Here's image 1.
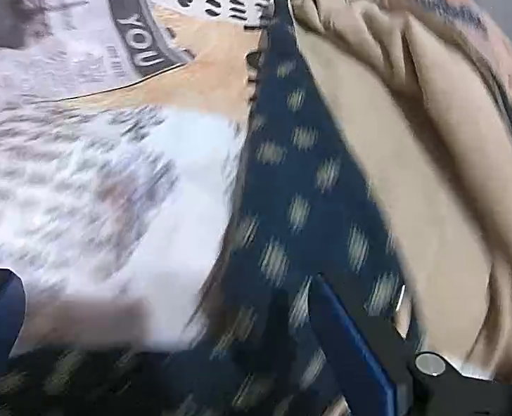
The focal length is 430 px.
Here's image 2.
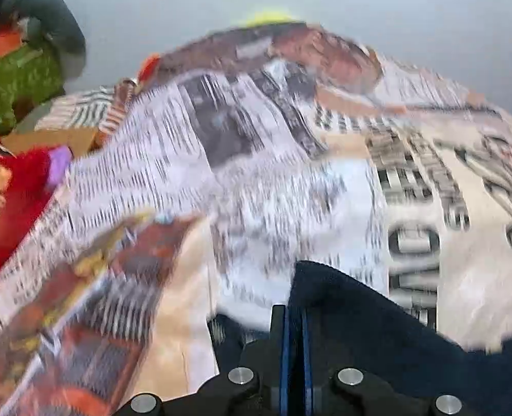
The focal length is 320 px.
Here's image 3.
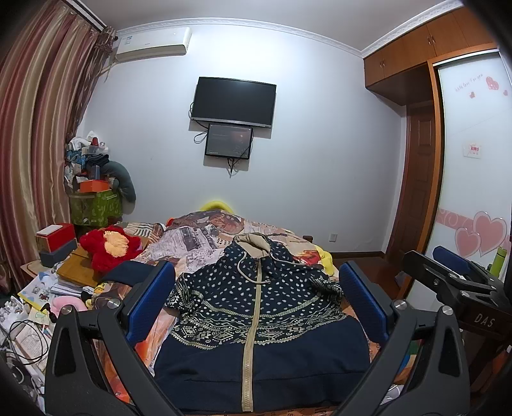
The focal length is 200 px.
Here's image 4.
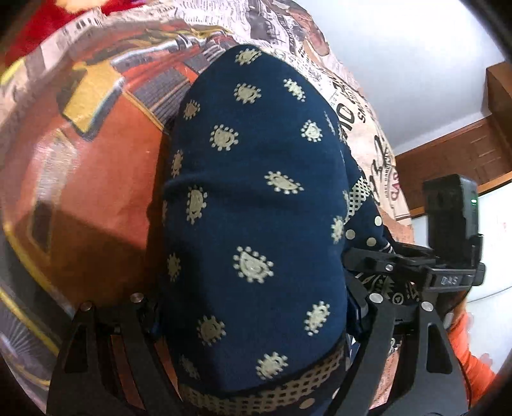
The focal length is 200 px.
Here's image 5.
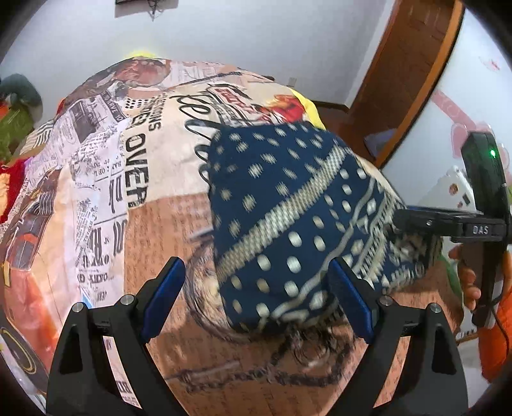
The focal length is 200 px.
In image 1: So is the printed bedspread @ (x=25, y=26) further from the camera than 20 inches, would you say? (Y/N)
N

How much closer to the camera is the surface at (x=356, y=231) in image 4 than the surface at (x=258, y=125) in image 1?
2.3 inches

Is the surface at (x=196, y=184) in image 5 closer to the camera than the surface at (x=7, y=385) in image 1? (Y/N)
N

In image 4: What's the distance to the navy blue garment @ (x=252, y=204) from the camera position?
roughly 2.5 inches

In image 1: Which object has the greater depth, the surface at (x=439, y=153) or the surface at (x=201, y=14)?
the surface at (x=201, y=14)

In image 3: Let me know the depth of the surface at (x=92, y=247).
roughly 21.9 inches

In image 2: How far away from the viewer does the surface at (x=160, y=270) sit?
roughly 9.2 inches

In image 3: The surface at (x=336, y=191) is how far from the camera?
roughly 77.7 inches

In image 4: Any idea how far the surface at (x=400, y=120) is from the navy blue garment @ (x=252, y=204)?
roughly 89.5 inches

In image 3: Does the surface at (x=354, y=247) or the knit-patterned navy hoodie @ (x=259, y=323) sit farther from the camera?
the surface at (x=354, y=247)

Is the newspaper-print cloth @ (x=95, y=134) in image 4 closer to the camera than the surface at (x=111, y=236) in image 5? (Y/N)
Y

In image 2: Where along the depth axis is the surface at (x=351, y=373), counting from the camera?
roughly 2.8 inches

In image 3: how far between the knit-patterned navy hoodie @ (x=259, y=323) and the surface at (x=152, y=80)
roughly 85.4 inches

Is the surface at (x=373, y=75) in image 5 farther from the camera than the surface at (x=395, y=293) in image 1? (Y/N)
Y

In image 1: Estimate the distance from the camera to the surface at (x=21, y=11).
roughly 8.4 inches

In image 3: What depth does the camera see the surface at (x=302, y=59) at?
roughly 63.7 inches

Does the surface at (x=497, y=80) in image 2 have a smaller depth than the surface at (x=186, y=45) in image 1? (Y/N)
N

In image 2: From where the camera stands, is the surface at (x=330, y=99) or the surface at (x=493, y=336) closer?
the surface at (x=493, y=336)

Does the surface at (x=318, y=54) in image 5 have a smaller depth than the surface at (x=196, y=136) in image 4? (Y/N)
N

